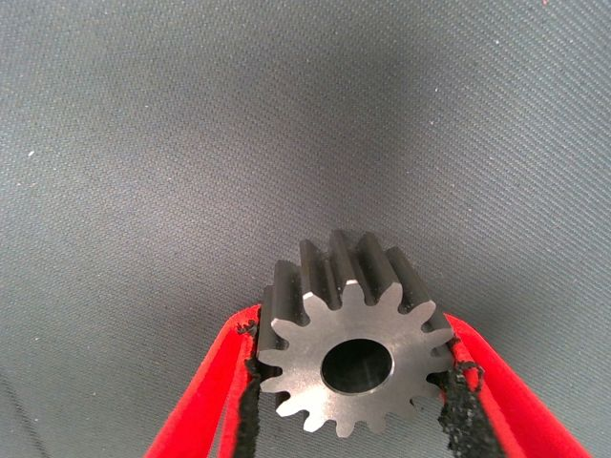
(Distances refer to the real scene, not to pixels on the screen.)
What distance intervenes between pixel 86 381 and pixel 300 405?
69 millimetres

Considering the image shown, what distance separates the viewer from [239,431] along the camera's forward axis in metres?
0.064

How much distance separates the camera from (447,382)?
7.8 cm

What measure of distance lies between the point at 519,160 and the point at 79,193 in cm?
10.4

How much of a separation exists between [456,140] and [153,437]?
0.125 m

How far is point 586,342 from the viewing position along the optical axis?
114 mm

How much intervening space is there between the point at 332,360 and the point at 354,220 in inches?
1.31

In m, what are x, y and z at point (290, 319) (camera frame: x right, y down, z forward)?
(-0.004, 0.016, 0.072)

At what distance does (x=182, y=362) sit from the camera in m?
0.106

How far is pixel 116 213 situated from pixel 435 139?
77 millimetres

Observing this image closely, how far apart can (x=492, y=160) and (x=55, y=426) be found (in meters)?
0.145

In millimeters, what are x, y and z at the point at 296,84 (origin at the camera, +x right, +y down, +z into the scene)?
(-3, -32, 79)

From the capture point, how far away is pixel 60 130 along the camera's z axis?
0.080 meters

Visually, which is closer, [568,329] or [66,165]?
[66,165]

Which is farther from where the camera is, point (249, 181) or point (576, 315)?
point (576, 315)

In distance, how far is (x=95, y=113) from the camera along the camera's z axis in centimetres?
7.9

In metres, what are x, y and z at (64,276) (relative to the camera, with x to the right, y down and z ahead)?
(-0.062, 0.011, 0.093)

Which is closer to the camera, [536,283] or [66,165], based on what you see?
[66,165]

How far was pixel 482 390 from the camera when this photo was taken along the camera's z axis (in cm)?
6.9

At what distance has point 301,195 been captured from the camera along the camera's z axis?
3.51 inches

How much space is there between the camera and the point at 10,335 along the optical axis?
99 millimetres
